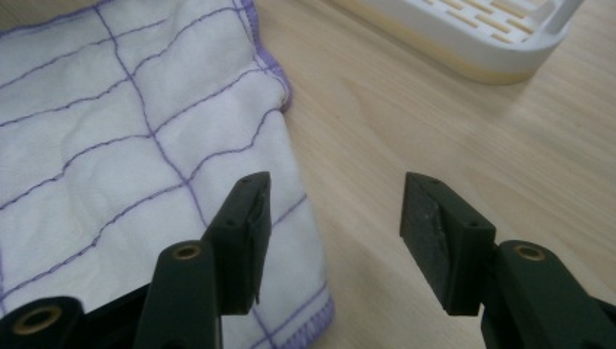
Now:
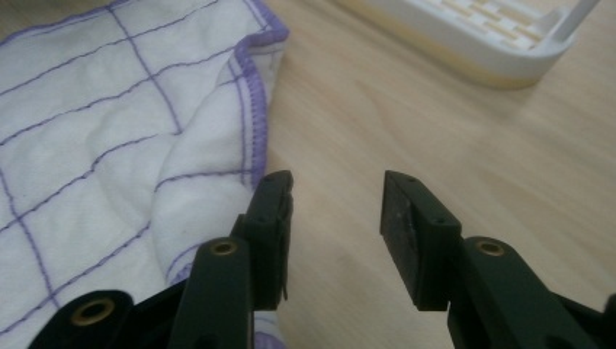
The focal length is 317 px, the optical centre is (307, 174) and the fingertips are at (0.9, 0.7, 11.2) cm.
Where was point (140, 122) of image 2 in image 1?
[112, 124]
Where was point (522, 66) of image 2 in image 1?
[514, 60]
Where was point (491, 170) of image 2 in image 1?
[478, 169]
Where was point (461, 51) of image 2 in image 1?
[450, 46]
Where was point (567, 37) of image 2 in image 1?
[560, 28]
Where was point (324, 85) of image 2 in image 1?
[309, 82]
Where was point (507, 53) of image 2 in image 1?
[499, 47]
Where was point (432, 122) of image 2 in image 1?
[418, 120]
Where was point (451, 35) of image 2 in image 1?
[439, 30]
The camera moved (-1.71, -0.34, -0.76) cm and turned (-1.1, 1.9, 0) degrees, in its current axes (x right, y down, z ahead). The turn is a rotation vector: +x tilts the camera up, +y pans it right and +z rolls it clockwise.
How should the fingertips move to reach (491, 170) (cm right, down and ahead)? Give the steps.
Same point in image 1: (478, 169)
Lens distortion: small
Without the rotation = (478, 169) rotated by (1.1, -1.9, 0) degrees = (465, 163)
Shift in x = 465 − 491 = -26 px
Pixels from centre = 465 − 307 = 158 px
Depth = (focal length × move right − pixels from centre × move ahead) ÷ shift = (317 × (-1.71) − 158 × (-0.76)) ÷ (-26) = (-542.07 − (-120.08)) ÷ (-26) = -421.99 ÷ (-26) = 16.2 cm
Right of the camera = (x − centre x) × depth ÷ focal length = (491 − 307) × 16.2 ÷ 317 = 9.4 cm
Down from the camera = (y − centre y) × depth ÷ focal length = (170 − 174) × 16.2 ÷ 317 = -0.2 cm
Offset = (right, down, depth) − fingertips = (9.4, -0.2, 16.2) − (0.9, 0.7, 11.2) = (8.5, -0.9, 5.0) cm
Is that point where the fingertips would close? no
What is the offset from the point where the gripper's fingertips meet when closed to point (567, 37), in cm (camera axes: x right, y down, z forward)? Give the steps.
Same point in image 1: (560, 28)
Lens distortion: small
Without the rotation = (560, 28) rotated by (1.1, -1.9, 0) degrees = (545, 24)
Shift in x = 545 − 567 = -22 px
Pixels from centre = 545 − 307 = 238 px
Depth = (focal length × move right − pixels from centre × move ahead) ÷ shift = (317 × (-1.71) − 238 × (-0.76)) ÷ (-22) = (-542.07 − (-180.88)) ÷ (-22) = -361.19 ÷ (-22) = 16.4 cm
Right of the camera ≈ 13.6 cm
Down from the camera ≈ -7.2 cm
Offset = (right, down, depth) − fingertips = (13.6, -7.2, 16.4) − (0.9, 0.7, 11.2) = (12.7, -7.9, 5.2) cm
Is that point where the fingertips would close? no
